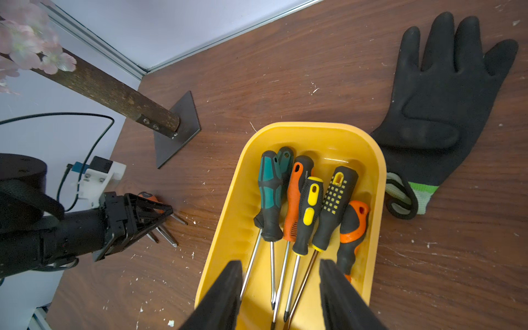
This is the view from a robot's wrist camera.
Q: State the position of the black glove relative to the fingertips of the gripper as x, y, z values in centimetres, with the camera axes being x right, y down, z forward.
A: [17.8, -10.3, 10.3]
